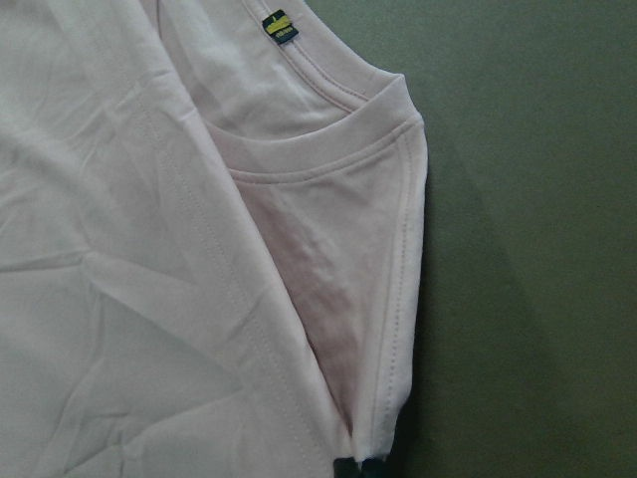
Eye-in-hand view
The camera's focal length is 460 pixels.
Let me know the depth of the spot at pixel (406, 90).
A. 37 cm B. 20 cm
B
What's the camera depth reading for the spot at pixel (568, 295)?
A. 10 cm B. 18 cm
B
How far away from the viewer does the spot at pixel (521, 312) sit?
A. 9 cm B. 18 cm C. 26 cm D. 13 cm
B
